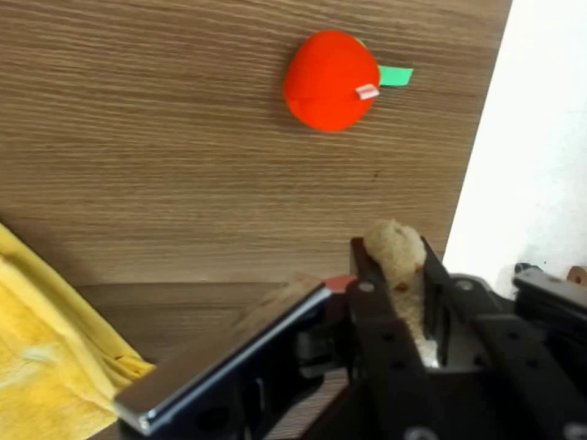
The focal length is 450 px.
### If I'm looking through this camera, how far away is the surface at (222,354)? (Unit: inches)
3.8 inches

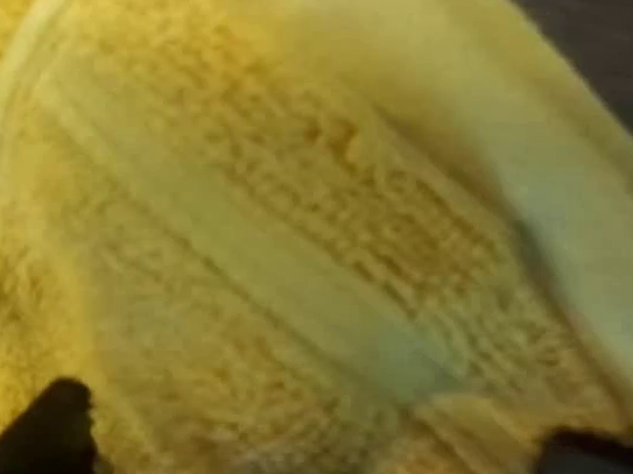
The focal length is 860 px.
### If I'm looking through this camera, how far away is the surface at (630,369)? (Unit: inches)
5.3 inches

